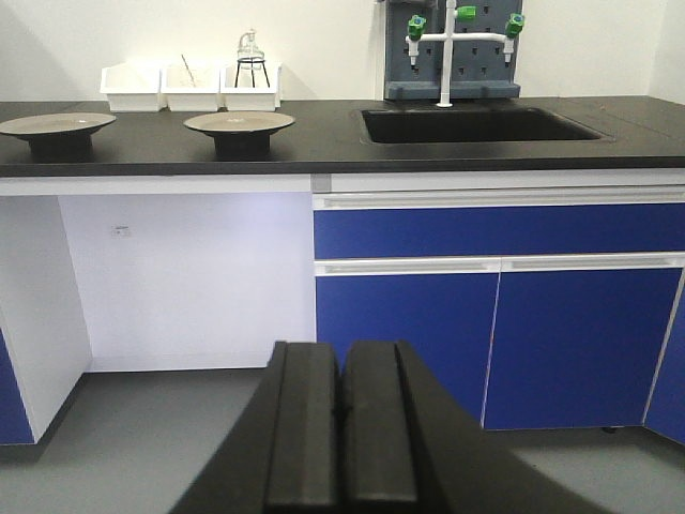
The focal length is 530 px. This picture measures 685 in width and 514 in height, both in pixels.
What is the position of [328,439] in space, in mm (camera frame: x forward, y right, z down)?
(83, -2, 31)

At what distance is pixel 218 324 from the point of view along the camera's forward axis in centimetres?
156.1

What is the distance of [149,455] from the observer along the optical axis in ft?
4.350

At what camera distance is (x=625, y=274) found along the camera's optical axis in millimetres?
1125

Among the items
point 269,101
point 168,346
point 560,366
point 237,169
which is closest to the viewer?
point 237,169

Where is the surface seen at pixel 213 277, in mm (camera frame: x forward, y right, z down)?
(1500, -363, 105)

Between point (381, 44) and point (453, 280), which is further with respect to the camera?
point (381, 44)

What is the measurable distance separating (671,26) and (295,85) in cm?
115.6

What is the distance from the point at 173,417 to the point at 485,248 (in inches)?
37.42

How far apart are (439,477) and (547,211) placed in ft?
3.538

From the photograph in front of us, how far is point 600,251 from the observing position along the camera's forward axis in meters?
1.106

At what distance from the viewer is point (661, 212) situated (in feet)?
3.532

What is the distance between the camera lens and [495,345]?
1.182 m

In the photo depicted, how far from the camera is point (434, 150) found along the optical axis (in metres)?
1.065

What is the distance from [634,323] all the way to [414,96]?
84.8 cm

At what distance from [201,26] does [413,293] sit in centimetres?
105.1

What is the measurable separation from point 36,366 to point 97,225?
0.380m

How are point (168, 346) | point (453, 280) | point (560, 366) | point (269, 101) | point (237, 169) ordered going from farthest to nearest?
point (168, 346)
point (269, 101)
point (560, 366)
point (453, 280)
point (237, 169)

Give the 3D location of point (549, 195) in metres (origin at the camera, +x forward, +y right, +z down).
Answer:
(1.058, 0.412, -0.090)

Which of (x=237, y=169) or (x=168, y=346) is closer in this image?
(x=237, y=169)

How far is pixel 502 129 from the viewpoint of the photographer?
1516 mm

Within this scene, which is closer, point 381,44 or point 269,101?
point 269,101

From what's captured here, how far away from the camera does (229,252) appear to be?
1.472 metres
